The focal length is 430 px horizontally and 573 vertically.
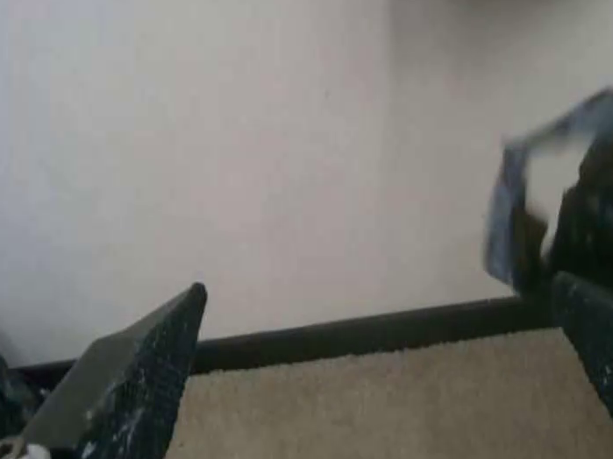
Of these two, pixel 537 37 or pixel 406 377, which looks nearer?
pixel 537 37

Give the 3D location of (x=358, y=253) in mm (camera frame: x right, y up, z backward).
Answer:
(77, -27, -622)

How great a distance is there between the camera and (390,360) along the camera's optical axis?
2.168ft

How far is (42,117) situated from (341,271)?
16.83 inches

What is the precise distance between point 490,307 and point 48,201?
2.176 feet

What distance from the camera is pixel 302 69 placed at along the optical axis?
518 mm

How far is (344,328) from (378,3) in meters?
0.369

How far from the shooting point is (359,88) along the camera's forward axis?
1.703ft

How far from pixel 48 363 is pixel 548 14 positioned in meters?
0.855

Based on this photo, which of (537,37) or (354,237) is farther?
(354,237)

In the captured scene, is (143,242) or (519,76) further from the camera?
(143,242)

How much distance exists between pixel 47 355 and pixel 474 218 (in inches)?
28.56

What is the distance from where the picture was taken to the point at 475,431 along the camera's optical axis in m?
0.552

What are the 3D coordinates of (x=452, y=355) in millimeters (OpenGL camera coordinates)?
(228, -147, -640)

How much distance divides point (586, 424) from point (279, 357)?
452 mm

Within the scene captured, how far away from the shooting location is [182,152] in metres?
0.583

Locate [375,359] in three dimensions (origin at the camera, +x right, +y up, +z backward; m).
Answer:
(0.111, -0.156, -0.670)

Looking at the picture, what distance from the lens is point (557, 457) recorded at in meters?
0.503

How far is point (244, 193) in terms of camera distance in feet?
1.960

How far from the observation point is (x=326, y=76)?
0.518 metres

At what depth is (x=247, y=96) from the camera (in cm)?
54.1
